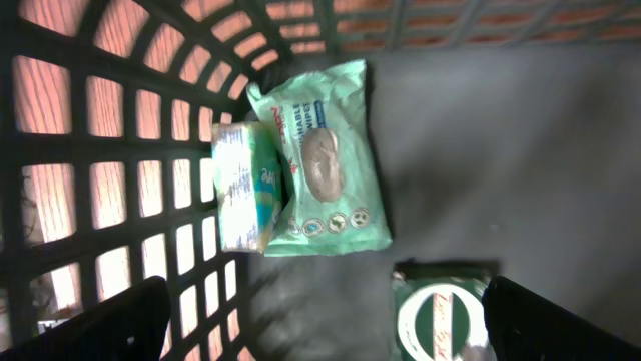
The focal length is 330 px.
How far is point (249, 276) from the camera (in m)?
0.24
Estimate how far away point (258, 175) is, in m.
0.19
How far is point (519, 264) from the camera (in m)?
0.22
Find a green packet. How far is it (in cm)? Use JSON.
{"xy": [331, 224], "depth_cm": 20.7}
